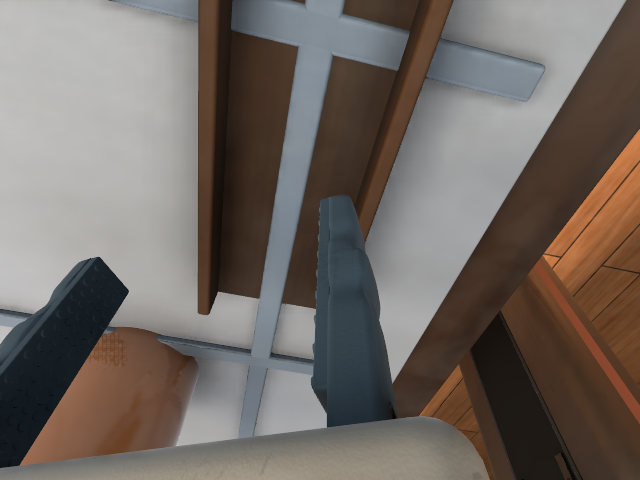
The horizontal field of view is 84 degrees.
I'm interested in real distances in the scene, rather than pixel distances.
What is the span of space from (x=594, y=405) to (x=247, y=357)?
40.5 centimetres

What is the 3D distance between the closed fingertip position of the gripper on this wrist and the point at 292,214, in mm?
71

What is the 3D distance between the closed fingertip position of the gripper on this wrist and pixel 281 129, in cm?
6.7

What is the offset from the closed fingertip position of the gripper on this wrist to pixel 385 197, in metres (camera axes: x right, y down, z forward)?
(0.035, -0.018, 0.066)

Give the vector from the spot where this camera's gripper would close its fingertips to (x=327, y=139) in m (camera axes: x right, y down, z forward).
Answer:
(0.001, -0.044, 0.043)

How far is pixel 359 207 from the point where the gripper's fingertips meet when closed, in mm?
53

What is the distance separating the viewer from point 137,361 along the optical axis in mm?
262

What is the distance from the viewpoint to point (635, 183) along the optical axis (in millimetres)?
1024

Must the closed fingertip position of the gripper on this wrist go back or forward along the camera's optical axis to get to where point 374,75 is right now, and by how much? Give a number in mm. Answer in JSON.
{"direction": "forward", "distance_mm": 24}

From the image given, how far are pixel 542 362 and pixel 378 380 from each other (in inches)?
20.85

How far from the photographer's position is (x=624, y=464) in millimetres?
361

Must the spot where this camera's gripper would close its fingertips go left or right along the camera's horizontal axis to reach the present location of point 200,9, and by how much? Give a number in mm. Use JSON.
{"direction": "left", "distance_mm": 46}

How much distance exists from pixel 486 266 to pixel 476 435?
215.3 centimetres

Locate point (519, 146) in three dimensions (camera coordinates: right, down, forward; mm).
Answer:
(102, -48, 181)

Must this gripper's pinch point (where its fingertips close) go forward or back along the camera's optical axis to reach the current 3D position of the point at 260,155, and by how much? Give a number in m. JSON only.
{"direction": "forward", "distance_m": 0.049}

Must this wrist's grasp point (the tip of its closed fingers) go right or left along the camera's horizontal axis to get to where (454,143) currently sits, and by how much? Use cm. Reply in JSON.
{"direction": "right", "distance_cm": 6.6}

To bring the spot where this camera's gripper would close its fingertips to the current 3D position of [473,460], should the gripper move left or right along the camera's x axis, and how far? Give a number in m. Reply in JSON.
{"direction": "right", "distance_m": 0.017}

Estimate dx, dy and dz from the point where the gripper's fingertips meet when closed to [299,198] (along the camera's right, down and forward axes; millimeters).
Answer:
(-14, -17, 61)

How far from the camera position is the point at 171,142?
0.616 feet

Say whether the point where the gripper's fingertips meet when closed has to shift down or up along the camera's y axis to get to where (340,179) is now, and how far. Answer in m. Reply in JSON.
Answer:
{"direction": "up", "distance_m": 0.026}
